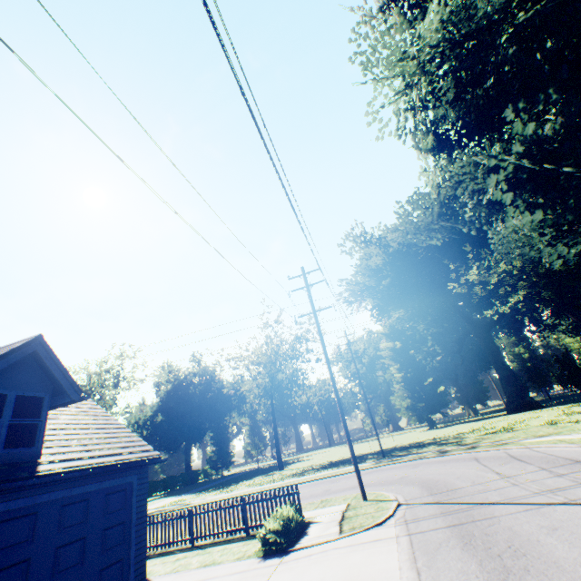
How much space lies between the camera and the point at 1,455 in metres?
7.11

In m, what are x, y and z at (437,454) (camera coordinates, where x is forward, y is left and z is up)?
(20.20, -10.20, -11.40)

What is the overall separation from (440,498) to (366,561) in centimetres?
515

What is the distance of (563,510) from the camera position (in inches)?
281

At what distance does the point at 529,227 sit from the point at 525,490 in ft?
76.6

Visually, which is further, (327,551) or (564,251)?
(564,251)

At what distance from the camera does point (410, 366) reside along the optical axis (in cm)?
5759

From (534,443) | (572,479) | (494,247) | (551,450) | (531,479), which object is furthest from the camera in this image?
(494,247)

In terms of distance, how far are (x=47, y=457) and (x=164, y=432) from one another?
179 feet

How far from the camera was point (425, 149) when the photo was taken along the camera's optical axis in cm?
2102

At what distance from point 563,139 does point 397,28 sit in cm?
1491

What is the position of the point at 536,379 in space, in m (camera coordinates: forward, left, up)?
(55.91, -47.26, -17.21)

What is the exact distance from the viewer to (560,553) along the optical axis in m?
5.39

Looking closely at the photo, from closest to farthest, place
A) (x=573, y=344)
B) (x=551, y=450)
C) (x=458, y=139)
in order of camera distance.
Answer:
(x=551, y=450)
(x=458, y=139)
(x=573, y=344)

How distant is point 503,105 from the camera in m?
17.4

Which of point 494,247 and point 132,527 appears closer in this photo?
point 132,527

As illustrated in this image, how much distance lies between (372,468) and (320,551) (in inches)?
609

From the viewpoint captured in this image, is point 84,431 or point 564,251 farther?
point 564,251

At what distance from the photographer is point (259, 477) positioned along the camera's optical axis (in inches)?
1476

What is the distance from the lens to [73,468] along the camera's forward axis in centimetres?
818

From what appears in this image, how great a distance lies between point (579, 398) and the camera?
136 ft

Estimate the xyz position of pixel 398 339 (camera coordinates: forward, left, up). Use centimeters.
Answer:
(5978, -2214, -999)

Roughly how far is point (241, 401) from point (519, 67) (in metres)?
68.0
